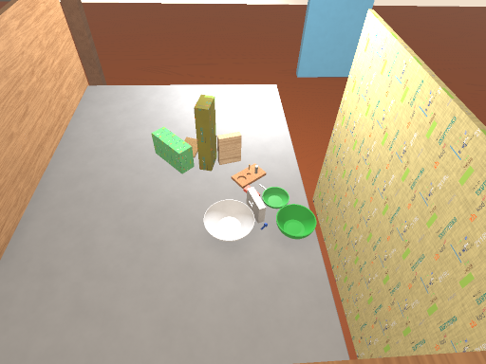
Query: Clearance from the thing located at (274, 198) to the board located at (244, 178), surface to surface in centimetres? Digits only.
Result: 6
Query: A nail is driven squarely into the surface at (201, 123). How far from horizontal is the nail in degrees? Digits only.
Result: 0
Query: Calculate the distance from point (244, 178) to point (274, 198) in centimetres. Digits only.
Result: 13
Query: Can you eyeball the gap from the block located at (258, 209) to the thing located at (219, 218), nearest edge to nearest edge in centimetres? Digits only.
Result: 1
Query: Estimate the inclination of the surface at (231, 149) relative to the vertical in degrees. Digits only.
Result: 0
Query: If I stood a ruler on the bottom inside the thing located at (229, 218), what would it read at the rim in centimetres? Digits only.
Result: 4
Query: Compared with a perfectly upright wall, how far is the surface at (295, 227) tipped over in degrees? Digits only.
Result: 89
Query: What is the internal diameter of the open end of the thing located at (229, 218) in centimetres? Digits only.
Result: 14
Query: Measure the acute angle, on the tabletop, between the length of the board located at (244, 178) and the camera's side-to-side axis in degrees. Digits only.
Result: 40
